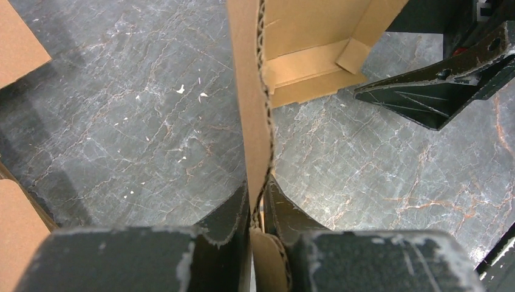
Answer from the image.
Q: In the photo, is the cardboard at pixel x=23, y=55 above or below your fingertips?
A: above
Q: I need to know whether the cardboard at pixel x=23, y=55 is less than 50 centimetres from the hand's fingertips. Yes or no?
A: yes
